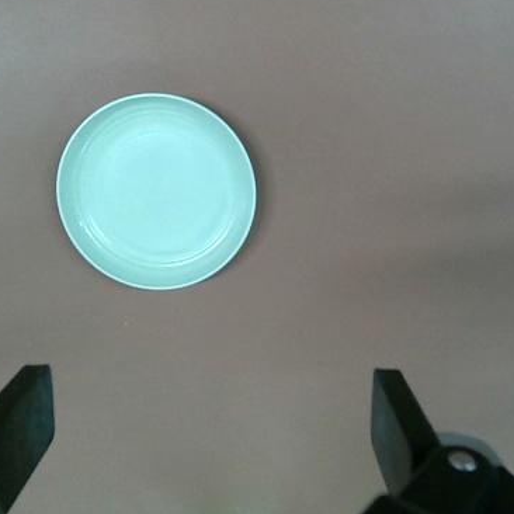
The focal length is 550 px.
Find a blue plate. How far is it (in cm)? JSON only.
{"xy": [155, 177], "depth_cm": 55.9}
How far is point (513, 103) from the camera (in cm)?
54.7
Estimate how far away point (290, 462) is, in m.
0.618
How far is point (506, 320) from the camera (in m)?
0.586
